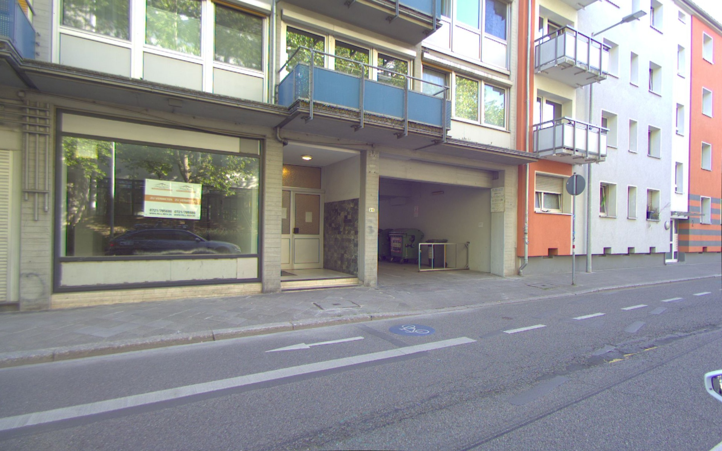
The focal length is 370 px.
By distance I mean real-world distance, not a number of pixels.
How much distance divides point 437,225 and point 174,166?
381 inches

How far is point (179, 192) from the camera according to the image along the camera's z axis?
24.4 ft

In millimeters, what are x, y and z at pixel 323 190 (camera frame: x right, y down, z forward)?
(-1240, -1136, 11515)

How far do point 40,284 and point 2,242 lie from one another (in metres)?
0.86

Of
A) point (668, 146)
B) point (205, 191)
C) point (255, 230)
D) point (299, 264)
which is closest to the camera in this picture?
point (255, 230)

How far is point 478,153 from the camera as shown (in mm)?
10842

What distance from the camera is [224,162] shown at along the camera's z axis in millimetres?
9186

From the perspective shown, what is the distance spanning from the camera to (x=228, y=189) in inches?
441

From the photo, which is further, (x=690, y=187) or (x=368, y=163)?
(x=690, y=187)

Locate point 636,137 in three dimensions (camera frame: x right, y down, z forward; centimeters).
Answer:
(1191, -379, 1617)

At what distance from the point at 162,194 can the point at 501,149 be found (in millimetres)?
8686

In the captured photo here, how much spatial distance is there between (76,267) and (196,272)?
1974 mm

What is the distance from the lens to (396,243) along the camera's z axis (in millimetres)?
15464

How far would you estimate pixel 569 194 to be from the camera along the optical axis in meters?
13.5

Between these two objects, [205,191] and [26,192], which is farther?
[205,191]

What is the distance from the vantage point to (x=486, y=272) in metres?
12.0

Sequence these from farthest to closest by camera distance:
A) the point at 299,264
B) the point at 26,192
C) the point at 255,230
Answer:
the point at 299,264, the point at 255,230, the point at 26,192

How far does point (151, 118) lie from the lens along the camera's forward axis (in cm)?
718

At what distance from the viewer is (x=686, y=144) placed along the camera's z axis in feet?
61.6

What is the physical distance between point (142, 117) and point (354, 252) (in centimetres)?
548

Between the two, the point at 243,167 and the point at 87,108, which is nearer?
the point at 87,108

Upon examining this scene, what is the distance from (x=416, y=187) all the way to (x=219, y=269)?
1030 centimetres

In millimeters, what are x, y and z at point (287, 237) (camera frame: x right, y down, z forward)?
(-2253, 263, 11004)
